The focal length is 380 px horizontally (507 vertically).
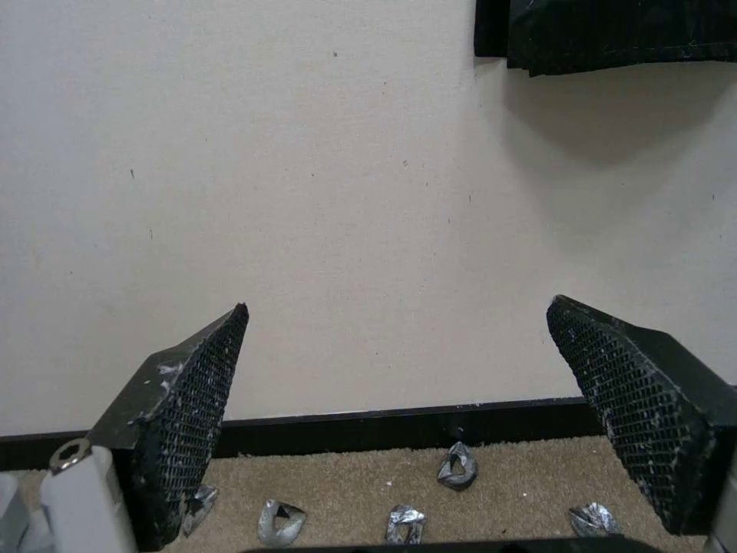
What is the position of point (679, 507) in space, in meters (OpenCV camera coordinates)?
(0.069, 0.038, 0.083)

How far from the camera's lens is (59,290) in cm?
50.7

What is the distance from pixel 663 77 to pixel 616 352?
0.44 meters

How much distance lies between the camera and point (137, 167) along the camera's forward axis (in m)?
0.45

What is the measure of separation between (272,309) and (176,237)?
0.14 m

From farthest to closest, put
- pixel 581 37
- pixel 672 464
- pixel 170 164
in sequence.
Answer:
pixel 170 164, pixel 581 37, pixel 672 464

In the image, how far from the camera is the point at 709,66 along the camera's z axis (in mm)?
399

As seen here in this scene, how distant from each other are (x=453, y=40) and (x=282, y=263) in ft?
0.93

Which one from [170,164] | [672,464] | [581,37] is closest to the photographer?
[672,464]

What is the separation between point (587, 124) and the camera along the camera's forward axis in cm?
42.5

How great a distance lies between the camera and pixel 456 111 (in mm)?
424

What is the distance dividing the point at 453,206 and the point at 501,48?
13.9 cm

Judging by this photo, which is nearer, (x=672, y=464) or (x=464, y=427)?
(x=672, y=464)

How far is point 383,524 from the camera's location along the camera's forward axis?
489mm

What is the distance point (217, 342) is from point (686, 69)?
51.7 cm

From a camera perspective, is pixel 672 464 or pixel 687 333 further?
pixel 687 333

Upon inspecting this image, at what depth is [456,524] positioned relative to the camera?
0.48 meters

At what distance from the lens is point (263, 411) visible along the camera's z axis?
56.9 centimetres

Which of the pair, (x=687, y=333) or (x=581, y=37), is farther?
(x=687, y=333)

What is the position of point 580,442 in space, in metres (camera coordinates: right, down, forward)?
(0.314, 0.183, 0.553)

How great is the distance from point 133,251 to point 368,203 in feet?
1.02

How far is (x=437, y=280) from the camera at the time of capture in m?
0.49

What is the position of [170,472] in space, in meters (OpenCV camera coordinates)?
(-0.045, 0.033, 0.085)
